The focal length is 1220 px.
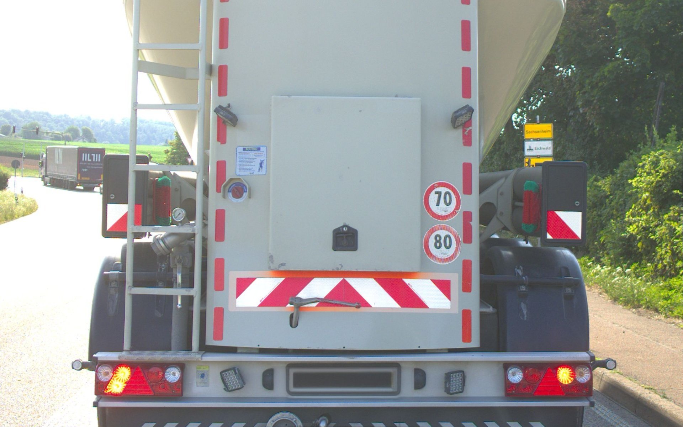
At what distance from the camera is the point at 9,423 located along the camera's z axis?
26.1ft

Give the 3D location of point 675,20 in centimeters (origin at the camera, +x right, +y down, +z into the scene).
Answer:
(660, -367, 2395)

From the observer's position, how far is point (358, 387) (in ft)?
19.3

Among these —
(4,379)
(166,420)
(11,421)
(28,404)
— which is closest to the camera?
(166,420)

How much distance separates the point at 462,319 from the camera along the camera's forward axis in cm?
597

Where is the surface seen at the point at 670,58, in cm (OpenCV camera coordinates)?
(735, -332, 2705)

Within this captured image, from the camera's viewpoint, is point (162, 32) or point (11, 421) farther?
point (11, 421)

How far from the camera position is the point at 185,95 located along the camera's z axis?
7070 mm

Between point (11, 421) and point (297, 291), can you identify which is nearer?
point (297, 291)

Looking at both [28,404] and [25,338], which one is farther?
[25,338]

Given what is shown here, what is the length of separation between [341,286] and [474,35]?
1428mm

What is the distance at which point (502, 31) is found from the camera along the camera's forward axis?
6.24 meters

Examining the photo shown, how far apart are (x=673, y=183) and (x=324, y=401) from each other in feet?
44.2

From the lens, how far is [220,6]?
582cm

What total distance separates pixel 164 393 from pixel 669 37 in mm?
21410

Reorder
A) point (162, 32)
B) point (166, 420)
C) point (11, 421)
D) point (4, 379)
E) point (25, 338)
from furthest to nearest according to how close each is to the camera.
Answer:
point (25, 338)
point (4, 379)
point (11, 421)
point (162, 32)
point (166, 420)

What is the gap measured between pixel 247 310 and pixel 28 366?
516cm

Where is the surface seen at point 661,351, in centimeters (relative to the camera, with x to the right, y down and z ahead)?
(295, 130, 1119)

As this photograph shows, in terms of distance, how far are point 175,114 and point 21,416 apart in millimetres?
2340

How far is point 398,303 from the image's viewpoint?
5.86 metres

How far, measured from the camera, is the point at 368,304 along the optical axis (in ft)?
19.1

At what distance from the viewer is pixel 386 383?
19.2ft

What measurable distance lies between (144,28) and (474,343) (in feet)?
7.86
